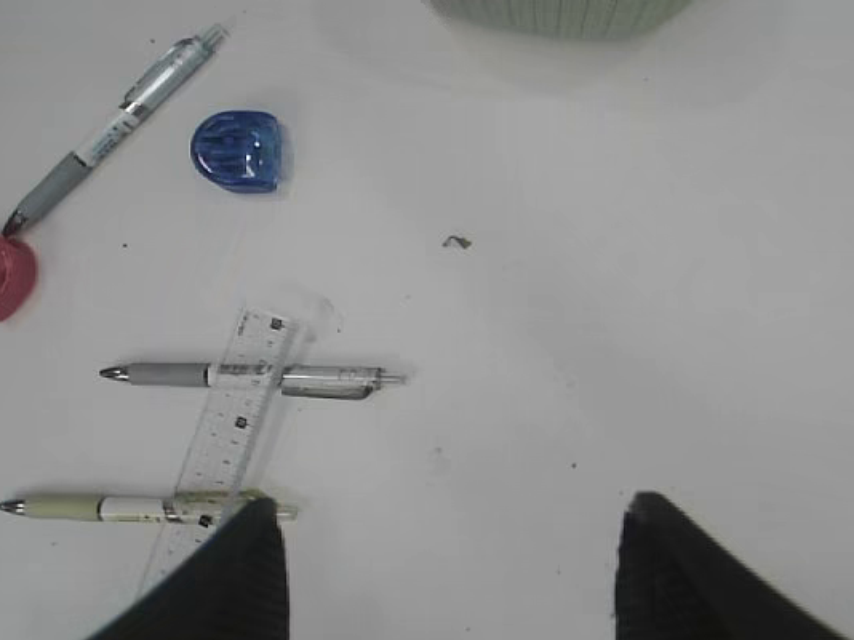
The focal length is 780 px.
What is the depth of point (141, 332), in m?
0.396
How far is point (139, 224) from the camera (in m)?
0.397
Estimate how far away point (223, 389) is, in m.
0.380
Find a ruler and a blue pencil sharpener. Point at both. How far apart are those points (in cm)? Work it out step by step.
Ruler: pixel (245, 416), depth ~ 37.7 cm
Blue pencil sharpener: pixel (237, 152), depth ~ 37.5 cm
Difference across the image ~ 12.6 cm
Depth difference = 37.7 - 37.5 = 0.2 cm
Distance = sqrt(difference across the image**2 + depth difference**2) = sqrt(12.6**2 + 0.2**2) = 12.6 cm
